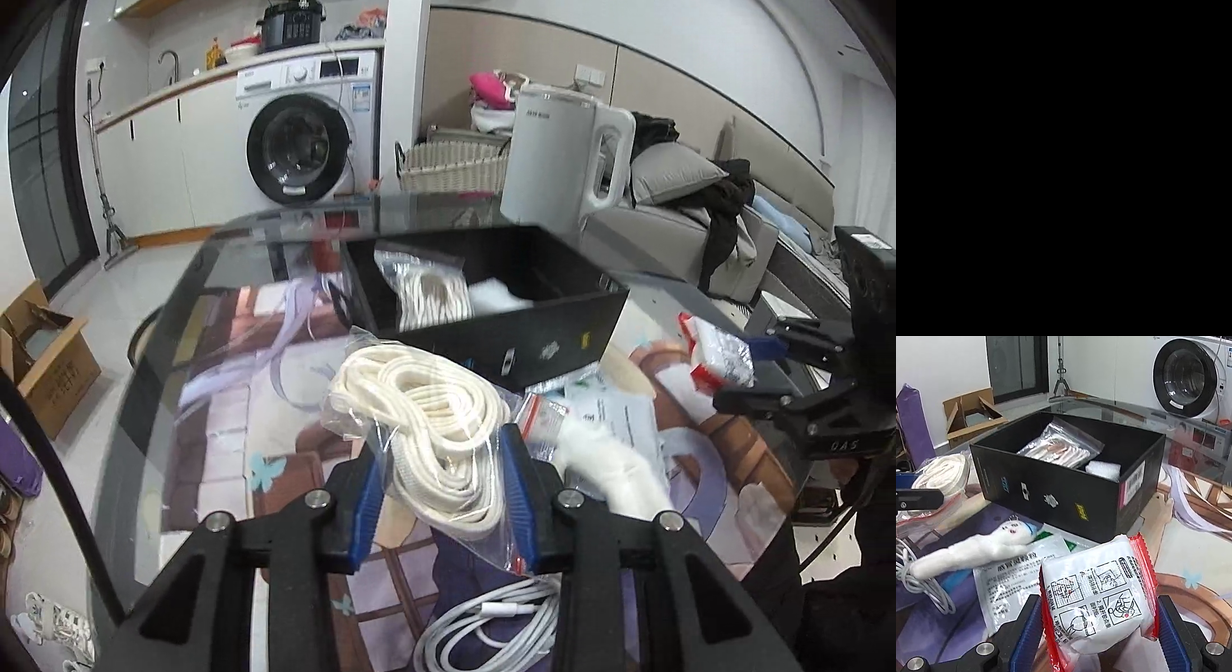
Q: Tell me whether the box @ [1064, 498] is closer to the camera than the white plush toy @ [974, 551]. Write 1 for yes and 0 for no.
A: 0
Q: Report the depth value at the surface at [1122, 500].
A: 18.8 cm
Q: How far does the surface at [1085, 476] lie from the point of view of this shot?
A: 18.5 cm
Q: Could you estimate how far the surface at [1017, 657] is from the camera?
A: 6.9 cm
